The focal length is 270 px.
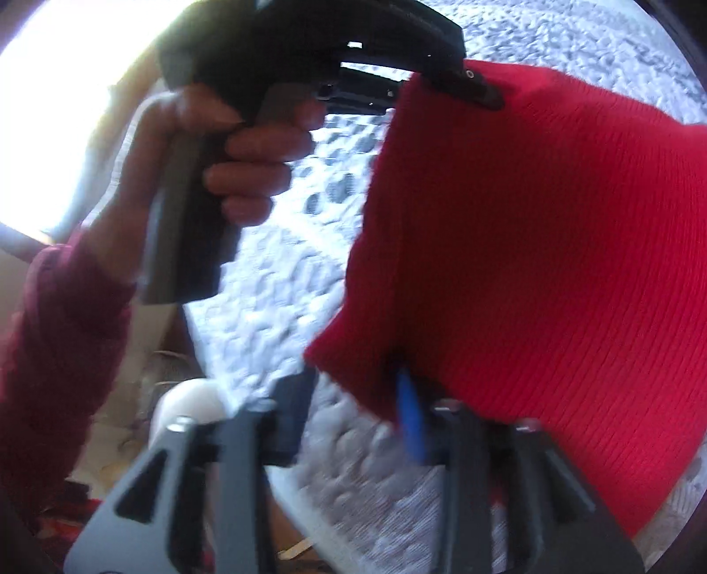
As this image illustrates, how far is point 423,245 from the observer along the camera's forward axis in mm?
140

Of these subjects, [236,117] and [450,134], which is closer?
[236,117]

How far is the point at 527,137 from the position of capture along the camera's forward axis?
0.118 meters

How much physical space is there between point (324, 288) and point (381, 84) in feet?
0.504

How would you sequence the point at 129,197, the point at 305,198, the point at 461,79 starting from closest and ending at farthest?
1. the point at 129,197
2. the point at 461,79
3. the point at 305,198

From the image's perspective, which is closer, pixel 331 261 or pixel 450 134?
pixel 450 134

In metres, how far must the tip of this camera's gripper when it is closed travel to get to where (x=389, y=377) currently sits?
0.019

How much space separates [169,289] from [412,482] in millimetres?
161

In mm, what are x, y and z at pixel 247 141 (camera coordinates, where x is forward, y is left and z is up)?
(97, 46, 64)

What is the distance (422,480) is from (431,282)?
4.32 inches

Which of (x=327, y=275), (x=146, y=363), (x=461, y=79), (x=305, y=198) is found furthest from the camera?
(x=146, y=363)

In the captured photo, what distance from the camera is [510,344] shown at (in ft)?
0.342

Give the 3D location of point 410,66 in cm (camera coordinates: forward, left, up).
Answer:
(10.5, -2.9, 11.8)

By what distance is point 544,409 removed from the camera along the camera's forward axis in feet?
0.312

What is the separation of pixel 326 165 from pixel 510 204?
17.3 centimetres

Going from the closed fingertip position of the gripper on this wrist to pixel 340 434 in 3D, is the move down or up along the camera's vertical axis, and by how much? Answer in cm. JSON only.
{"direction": "down", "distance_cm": 5.3}

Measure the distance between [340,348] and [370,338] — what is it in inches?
0.60

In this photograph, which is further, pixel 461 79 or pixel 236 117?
pixel 461 79

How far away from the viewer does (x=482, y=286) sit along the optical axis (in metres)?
0.124

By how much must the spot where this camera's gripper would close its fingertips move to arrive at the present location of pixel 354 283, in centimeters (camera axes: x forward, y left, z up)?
(0.2, 0.1, 4.0)

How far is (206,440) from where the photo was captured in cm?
6.5

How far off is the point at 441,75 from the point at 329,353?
0.165m

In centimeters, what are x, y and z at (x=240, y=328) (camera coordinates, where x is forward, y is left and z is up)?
(23.0, 10.3, -3.4)

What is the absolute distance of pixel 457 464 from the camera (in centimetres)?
5.2

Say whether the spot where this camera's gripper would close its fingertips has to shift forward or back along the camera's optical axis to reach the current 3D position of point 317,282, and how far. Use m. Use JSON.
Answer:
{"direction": "forward", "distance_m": 0.069}

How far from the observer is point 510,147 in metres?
0.123

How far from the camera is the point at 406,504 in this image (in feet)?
0.392
